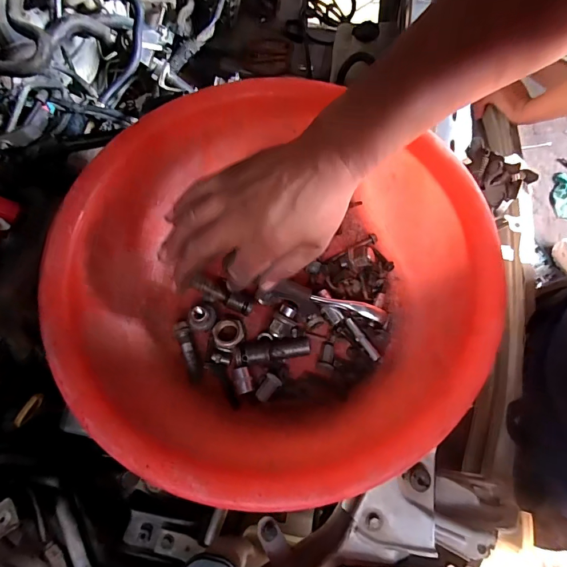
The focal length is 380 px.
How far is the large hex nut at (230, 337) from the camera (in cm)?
39.6
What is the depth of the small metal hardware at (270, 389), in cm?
37.4
